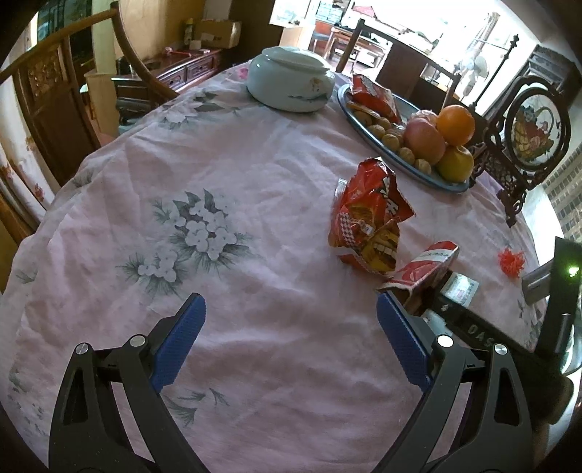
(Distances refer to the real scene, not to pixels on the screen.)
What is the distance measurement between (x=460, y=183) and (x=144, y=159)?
0.477 m

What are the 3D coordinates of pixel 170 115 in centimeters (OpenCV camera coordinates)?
(-14.9, -14.4, 21.8)

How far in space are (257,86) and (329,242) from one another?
24.9cm

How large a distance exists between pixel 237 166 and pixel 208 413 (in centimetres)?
22.0

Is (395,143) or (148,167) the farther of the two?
(395,143)

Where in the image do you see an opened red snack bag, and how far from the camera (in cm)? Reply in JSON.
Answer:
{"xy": [367, 218], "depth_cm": 17.5}

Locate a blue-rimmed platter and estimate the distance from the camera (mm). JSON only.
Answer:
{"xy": [407, 164], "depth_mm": 282}

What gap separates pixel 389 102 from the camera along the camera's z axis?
1.106 feet

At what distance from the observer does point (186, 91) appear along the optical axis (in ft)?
0.855

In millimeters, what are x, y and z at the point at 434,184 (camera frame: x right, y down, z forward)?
(213, -72, 281)

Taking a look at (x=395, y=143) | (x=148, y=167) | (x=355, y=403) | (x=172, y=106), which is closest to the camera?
(x=355, y=403)

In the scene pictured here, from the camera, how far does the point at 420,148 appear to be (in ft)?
0.958

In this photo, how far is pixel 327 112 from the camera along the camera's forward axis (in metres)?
0.327

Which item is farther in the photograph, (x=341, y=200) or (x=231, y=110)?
(x=231, y=110)

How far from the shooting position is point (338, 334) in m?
0.158

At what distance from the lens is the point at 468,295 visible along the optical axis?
0.453ft

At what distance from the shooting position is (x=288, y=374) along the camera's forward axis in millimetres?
135

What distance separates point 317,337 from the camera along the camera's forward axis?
0.154 metres

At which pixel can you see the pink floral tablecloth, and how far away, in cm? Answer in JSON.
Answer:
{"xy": [255, 164], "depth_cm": 22.5}

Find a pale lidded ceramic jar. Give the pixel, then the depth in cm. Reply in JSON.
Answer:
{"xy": [291, 84], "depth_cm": 25.6}

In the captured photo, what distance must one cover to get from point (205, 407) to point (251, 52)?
2.292m
